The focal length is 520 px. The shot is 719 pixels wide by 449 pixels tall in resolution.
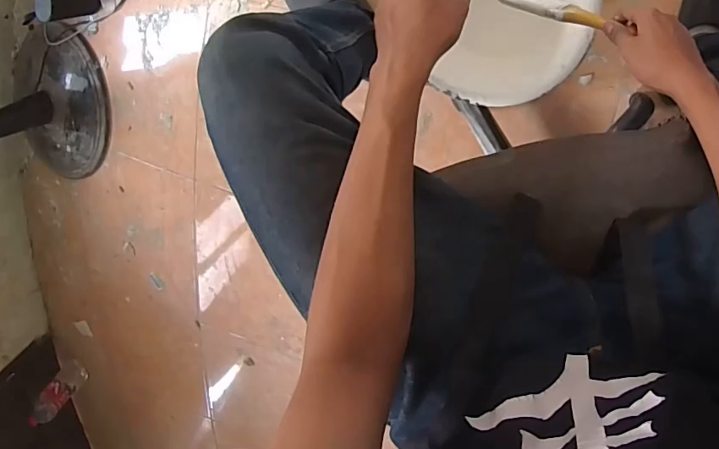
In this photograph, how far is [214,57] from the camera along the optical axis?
0.411 m

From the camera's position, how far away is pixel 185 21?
974 mm

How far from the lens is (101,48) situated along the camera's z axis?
3.483ft

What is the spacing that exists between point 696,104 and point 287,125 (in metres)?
0.340

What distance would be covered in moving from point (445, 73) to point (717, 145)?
1.395 feet

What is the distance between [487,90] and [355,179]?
37.1cm

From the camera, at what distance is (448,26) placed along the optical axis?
0.407 meters

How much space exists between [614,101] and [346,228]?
669 millimetres

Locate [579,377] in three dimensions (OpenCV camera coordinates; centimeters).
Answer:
(14.5, 11.3, 33.1)

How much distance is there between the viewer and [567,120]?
2.791 ft

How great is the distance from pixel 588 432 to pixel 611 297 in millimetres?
179

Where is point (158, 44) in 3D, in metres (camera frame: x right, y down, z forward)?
(-0.451, -0.353, 1.014)

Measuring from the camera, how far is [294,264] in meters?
0.430

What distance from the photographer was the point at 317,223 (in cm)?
41.0

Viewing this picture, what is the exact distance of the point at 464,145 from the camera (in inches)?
36.45

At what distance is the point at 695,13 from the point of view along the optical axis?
0.651 meters

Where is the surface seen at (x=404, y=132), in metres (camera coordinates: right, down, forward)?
(0.034, -0.070, 0.390)

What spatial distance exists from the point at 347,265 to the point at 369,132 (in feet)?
0.335
